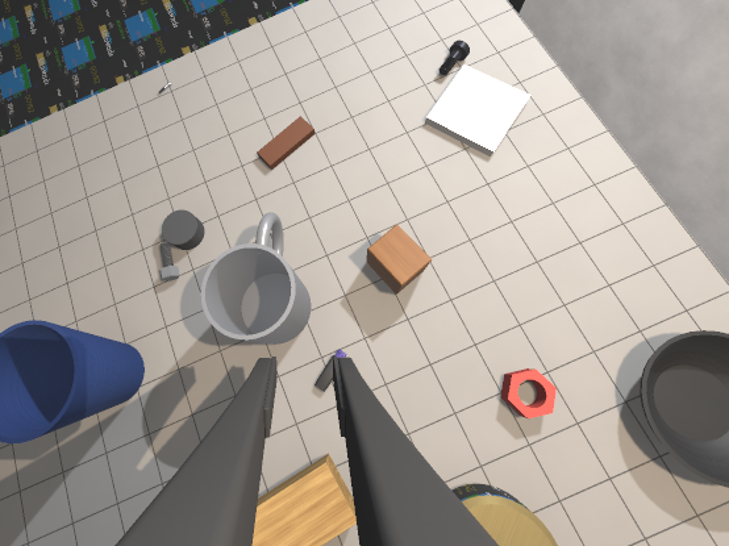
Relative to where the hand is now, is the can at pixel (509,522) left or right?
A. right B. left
A.
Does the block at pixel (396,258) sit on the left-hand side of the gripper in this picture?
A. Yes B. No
B.
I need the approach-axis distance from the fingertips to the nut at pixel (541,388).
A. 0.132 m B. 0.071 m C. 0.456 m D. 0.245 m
A.
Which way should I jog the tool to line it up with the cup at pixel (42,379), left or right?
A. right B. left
B.
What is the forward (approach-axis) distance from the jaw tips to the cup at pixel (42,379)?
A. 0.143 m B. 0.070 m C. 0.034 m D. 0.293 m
A.
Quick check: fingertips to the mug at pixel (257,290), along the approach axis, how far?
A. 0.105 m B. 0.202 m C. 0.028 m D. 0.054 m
B.
